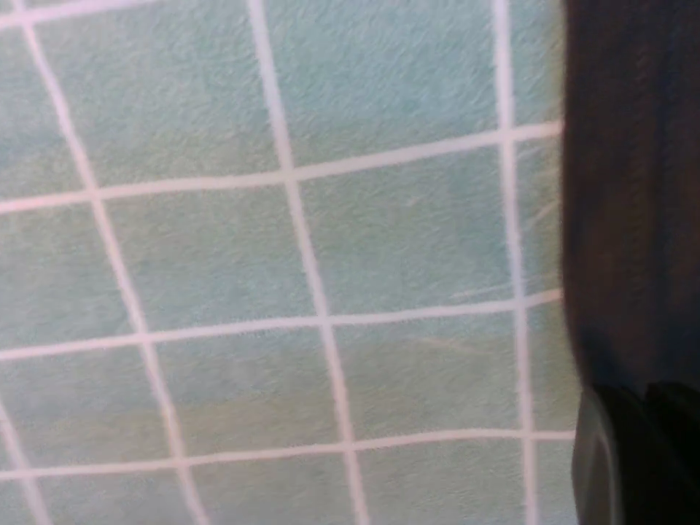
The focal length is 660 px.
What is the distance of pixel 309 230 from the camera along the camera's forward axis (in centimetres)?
15.4

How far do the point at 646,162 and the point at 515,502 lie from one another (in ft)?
0.339

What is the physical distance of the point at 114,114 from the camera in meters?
0.147

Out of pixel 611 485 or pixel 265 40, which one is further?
pixel 265 40

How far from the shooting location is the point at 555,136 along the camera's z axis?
0.140 metres

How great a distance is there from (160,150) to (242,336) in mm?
51

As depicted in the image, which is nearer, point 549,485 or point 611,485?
point 611,485

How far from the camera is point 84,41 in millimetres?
140

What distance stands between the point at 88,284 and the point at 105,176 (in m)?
0.030

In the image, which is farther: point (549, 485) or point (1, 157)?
point (549, 485)

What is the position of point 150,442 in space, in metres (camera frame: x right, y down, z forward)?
(-0.056, 0.051, 0.189)

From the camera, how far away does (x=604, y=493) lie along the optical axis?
0.318ft

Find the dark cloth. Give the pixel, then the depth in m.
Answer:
(697,219), 0.143 m

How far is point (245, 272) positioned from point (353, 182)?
36mm

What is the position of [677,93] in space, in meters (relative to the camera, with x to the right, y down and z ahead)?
(0.066, -0.034, 0.132)

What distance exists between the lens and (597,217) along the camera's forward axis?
0.146 metres

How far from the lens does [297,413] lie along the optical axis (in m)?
0.180

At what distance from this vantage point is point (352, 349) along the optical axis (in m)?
0.169
